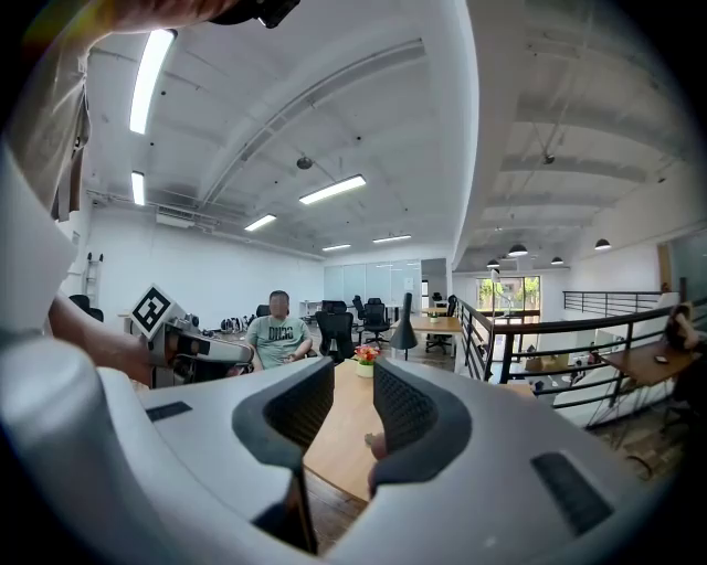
What is the depth value of the spot at (316,268), in m? Format: JSON
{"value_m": 6.35}

does the camera sit more than 10 m from the spot at (367,280)
Format: JSON
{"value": false}

In this image, which is closer: the spot at (393,423) or the spot at (432,300)? Format: JSON
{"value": "spot at (393,423)"}

I need to know if the spot at (211,316) is closer than 2 m to the camera. Format: JSON
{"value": false}

